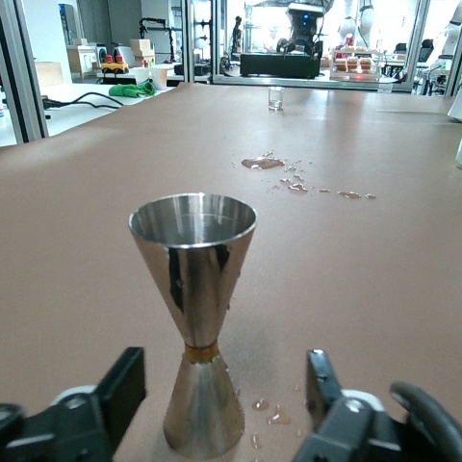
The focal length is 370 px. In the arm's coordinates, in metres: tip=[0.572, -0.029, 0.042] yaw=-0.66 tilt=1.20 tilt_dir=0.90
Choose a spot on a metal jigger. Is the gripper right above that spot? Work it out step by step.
Metal jigger: at (203, 262)
Going straight down, the gripper lands at: (224, 376)
Gap right in the image ~ -0.004 m
Gap up in the image ~ -0.012 m (measured in the arm's xy plane; from this camera angle, the point appears above the landing spot)
Image right, in the arm's axes = (cos(yaw), sin(yaw)) = (cos(-0.66), sin(-0.66)) = (0.790, -0.613)
Image up, in the arm's axes = (-sin(yaw), cos(yaw)) = (0.613, 0.790)
Move = gap right * image right + gap up * image up = -0.004 * (0.790, -0.613) + (-0.012) * (0.613, 0.790) = (-0.011, -0.007) m
Target = tip + move = (0.572, -0.029) + (-0.011, -0.007) = (0.561, -0.036) m
Length of the move = sqrt((-0.011)**2 + (-0.007)**2) = 0.013 m
Lined up (within 0.02 m)? 0.013 < 0.02, so yes
